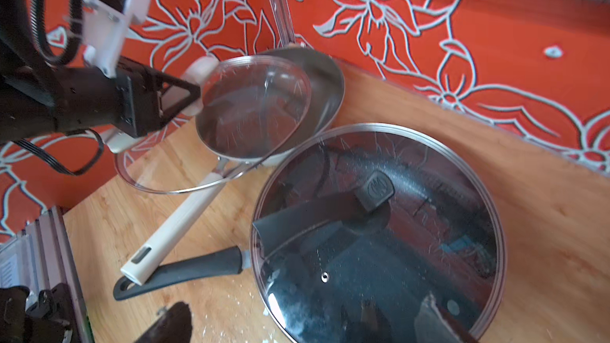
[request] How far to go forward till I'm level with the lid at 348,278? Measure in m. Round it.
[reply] about 0.15 metres
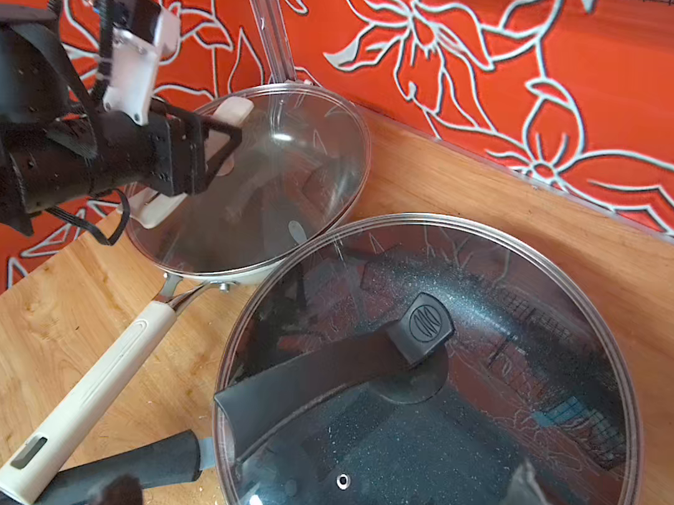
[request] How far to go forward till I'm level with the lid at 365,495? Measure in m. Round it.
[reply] about 0.12 metres
